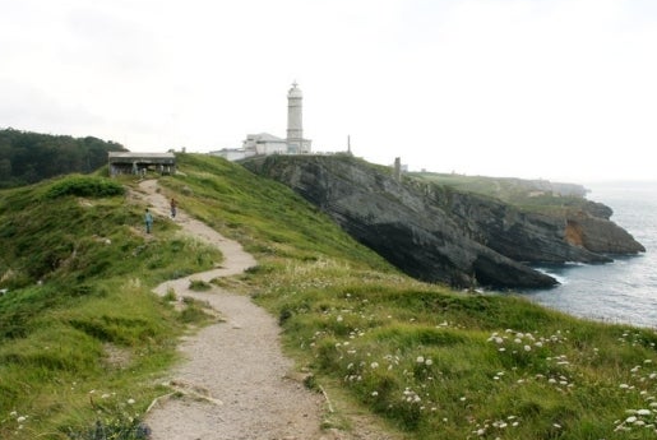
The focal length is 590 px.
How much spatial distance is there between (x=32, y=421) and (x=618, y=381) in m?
8.82

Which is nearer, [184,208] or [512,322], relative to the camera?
[512,322]

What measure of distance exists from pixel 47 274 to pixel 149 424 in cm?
2474

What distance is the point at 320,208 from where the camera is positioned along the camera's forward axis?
263 feet

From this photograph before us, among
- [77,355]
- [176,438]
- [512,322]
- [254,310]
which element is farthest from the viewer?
[254,310]

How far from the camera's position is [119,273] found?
79.7 feet

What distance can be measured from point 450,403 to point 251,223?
35031mm

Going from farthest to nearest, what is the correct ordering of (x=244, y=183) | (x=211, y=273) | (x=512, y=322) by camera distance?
(x=244, y=183), (x=211, y=273), (x=512, y=322)

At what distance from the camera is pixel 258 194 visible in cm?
6761

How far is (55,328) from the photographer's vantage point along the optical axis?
517 inches

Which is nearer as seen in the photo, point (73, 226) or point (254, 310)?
point (254, 310)

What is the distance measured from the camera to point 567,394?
8377 mm

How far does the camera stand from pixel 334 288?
18310 mm

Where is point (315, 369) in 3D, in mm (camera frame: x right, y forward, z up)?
(-261, 11675, -2974)

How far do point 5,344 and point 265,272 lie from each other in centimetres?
1190

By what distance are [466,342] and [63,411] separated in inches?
280

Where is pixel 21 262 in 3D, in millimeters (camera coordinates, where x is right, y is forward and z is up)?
(-17744, 32935, -2421)

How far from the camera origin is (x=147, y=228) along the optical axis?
31.6m

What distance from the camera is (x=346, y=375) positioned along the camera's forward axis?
10.8m

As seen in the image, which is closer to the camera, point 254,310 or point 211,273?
point 254,310

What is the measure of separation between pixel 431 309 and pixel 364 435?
767cm

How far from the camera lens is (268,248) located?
31422 millimetres

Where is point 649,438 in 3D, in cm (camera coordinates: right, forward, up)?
(333, 632, -227)
